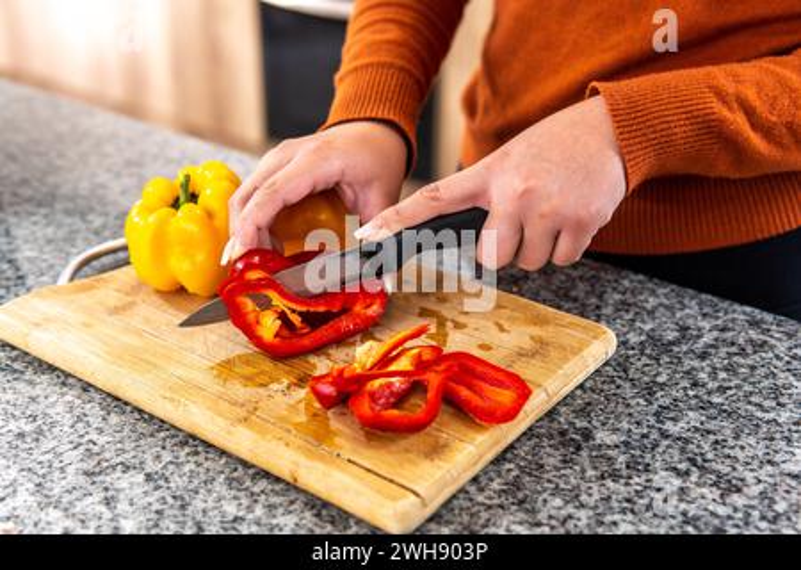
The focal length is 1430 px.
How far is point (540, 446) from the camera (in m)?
0.803
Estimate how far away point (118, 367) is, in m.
0.850
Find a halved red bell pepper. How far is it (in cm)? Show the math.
Position in the image: (292, 309)
Opposite edges: (219, 291), (374, 323)
Apparent span = √((374 − 219)² + (323 − 291)²) = 158 px
Real span ≈ 10.0 cm
Distance = focal length × real span ÷ apparent span = 1430 × 10.0 ÷ 158 = 90.5 cm
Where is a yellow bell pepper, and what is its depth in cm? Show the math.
Position in the image: (182, 228)
Opposite edges: (159, 289), (209, 161)
Apparent span = √((209 − 159)² + (289 − 161)²) = 137 px
Real span ≈ 9.3 cm
Distance = focal length × real span ÷ apparent span = 1430 × 9.3 ÷ 137 = 97.1 cm
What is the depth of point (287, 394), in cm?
82.9
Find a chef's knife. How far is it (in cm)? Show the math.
Position in the image: (356, 262)
Opposite edges: (182, 323), (485, 216)
Apparent span = √((485 − 182)² + (323 − 216)²) = 321 px
Real span ≈ 20.4 cm
Distance = focal length × real span ÷ apparent span = 1430 × 20.4 ÷ 321 = 90.9 cm
